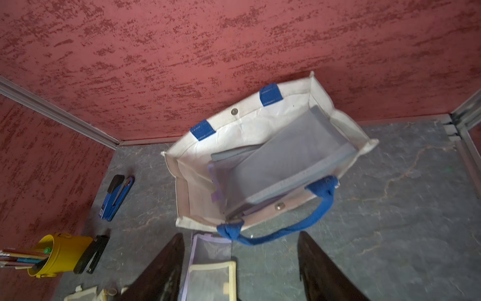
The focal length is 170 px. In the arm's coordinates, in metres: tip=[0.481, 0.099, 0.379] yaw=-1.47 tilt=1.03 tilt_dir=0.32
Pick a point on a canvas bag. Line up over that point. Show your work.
Canvas bag: at (249, 122)
Going straight down, the gripper lands at: (290, 251)
Offset right in the image ≈ -0.036 m
Offset up in the image ≈ 0.213 m
Image right, in the arm's axes = (cos(yaw), sin(yaw)) = (cos(-1.47), sin(-1.47)) = (0.101, -0.995)
Image up, in the arm's axes = (-sin(yaw), cos(yaw)) = (0.995, 0.101)
Move = offset right * image right + offset up * image up = -0.036 * (0.101, -0.995) + 0.213 * (0.995, 0.101) = (0.208, 0.057) m
Goal = tip + move = (0.481, 0.099) + (0.208, 0.057) = (0.689, 0.156) m
Length of the move = sqrt(0.208^2 + 0.057^2) = 0.216 m
Lined up to begin with (within 0.02 m)? 0.216 >= 0.02, so no
